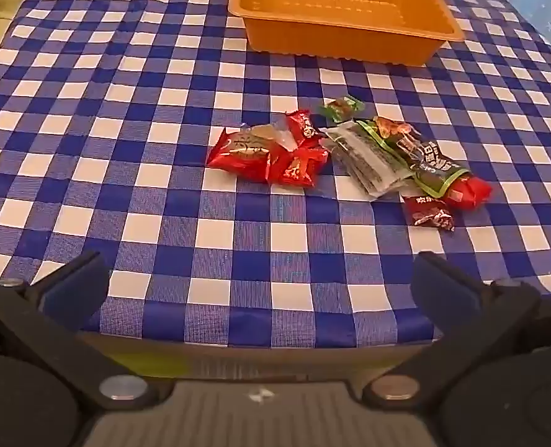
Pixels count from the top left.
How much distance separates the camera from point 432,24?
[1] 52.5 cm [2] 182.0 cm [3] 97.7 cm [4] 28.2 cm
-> 1
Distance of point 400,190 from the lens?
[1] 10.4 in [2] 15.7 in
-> 2
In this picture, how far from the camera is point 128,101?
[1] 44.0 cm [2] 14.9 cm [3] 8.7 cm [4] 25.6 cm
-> 1
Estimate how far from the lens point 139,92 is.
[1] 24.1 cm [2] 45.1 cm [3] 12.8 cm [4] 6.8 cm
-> 2
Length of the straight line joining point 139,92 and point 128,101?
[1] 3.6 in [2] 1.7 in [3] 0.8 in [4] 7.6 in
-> 3
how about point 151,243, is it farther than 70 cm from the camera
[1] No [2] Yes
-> 1
